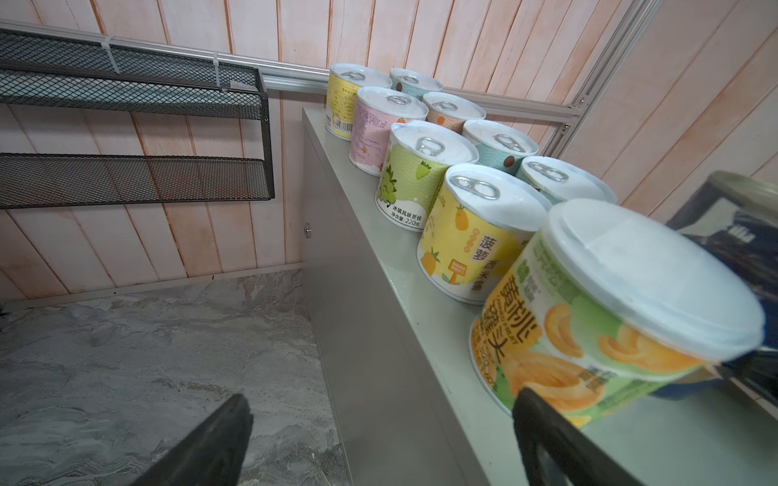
TCP vertical move in camera frame for the tall tin @ (349, 76) = up
planar end effector move to the yellow-label tin @ (487, 215) (centimeters) = 6.2 right and 3.5 up
camera range to the yellow-label tin @ (487, 215) (centimeters) = 15.4
